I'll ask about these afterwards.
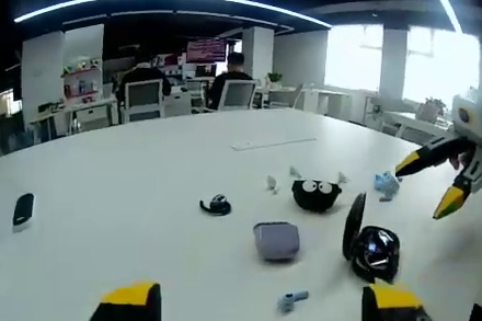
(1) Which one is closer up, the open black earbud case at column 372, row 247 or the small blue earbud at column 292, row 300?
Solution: The small blue earbud
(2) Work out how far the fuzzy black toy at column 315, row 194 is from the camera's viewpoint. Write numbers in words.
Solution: Thirteen inches
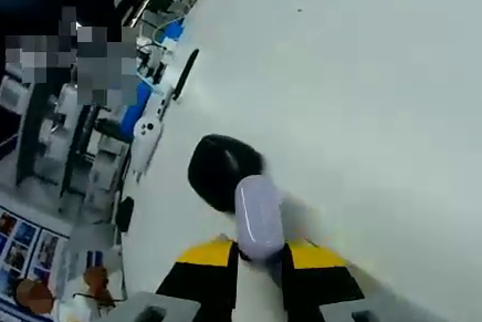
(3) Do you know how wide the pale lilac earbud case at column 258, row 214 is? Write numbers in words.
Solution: One inch
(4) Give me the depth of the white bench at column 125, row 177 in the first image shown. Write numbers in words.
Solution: Sixteen inches
